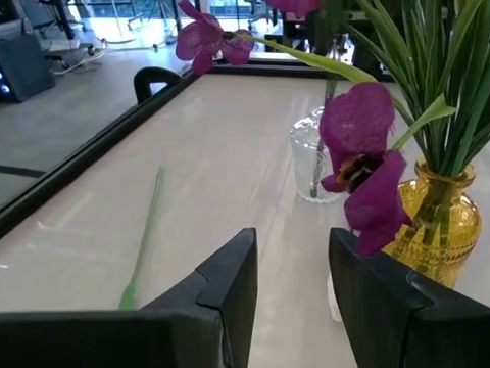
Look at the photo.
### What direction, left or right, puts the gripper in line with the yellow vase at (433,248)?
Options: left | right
right

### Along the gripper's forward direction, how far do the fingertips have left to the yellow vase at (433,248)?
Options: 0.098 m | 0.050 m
0.098 m

